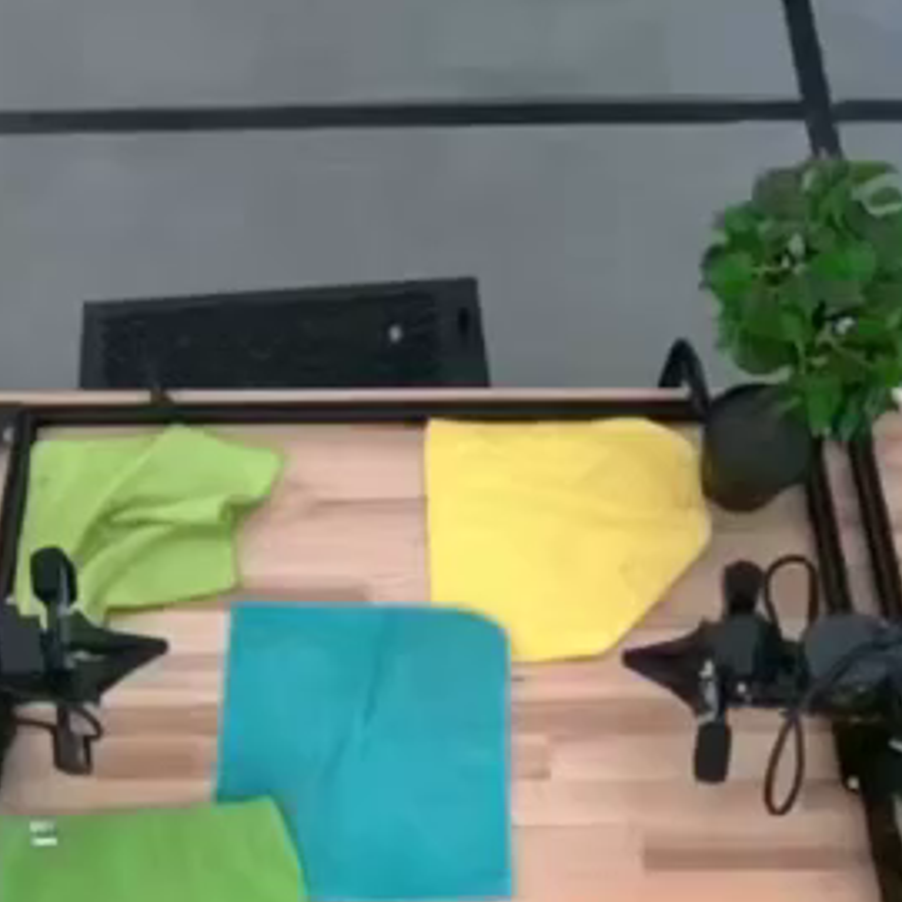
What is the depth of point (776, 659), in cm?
87.9
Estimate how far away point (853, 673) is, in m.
0.793
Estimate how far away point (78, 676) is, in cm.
85.7
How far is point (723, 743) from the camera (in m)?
0.871
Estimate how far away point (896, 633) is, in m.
0.798
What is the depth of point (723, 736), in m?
0.872
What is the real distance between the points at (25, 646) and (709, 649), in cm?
56.9
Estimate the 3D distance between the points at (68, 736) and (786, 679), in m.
0.580
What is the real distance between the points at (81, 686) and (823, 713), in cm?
60.5
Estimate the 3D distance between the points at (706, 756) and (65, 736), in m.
0.513
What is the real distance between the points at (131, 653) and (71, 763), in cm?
10.1
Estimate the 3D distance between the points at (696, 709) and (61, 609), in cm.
54.5
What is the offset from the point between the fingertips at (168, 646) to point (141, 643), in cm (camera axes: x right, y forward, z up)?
-2.0, -0.9, 0.3
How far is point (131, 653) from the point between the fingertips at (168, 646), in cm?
3.1
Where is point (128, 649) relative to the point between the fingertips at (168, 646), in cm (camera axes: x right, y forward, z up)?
-3.4, 0.2, -0.3
